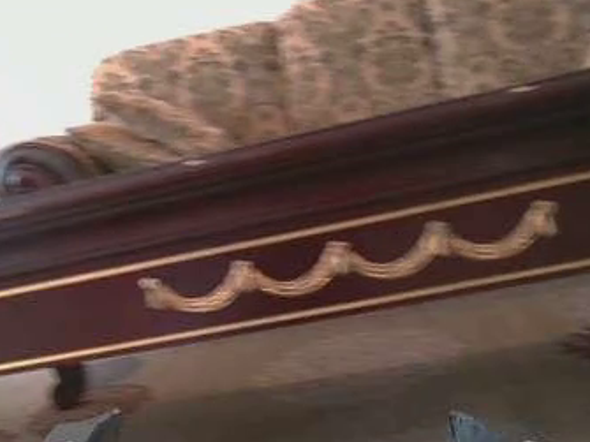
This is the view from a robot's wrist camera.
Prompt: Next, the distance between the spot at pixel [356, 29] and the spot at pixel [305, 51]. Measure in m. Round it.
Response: 0.19m

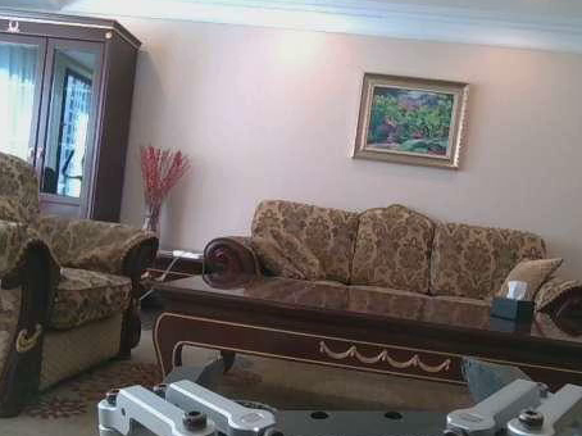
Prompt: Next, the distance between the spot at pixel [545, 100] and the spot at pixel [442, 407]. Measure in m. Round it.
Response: 2.48m

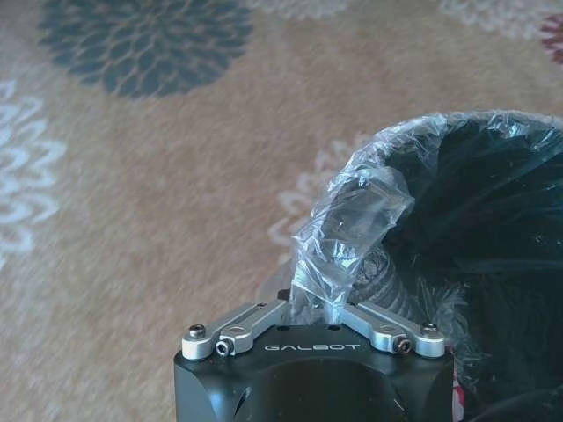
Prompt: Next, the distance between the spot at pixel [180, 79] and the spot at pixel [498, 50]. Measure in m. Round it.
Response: 0.66m

